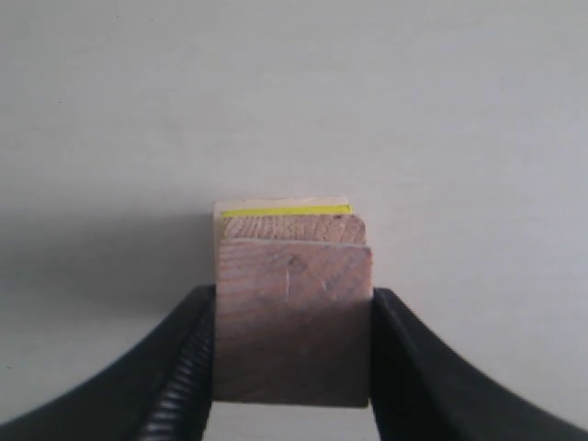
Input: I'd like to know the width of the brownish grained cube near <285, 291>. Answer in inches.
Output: 1.4 in.
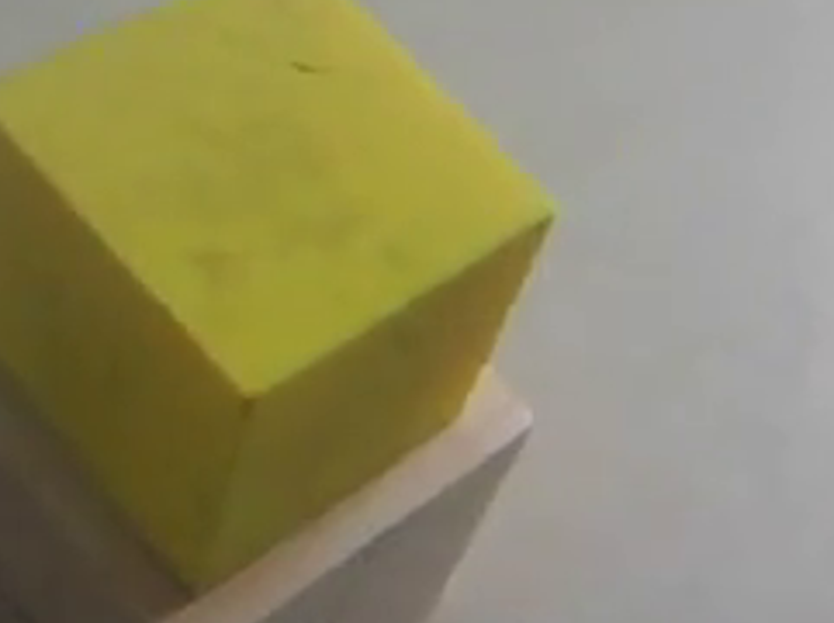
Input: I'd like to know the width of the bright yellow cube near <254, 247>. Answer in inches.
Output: 3.2 in.
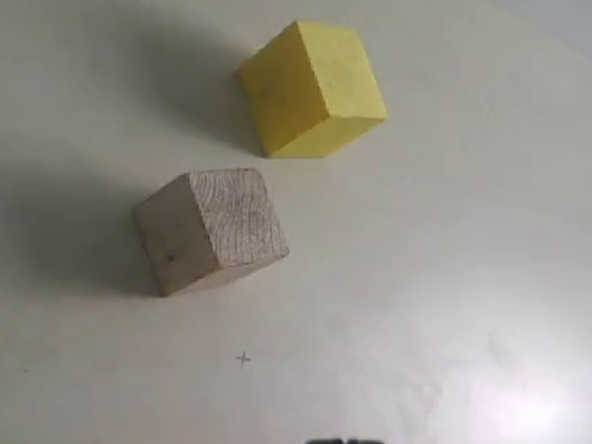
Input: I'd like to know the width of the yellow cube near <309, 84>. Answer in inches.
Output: 3.1 in.
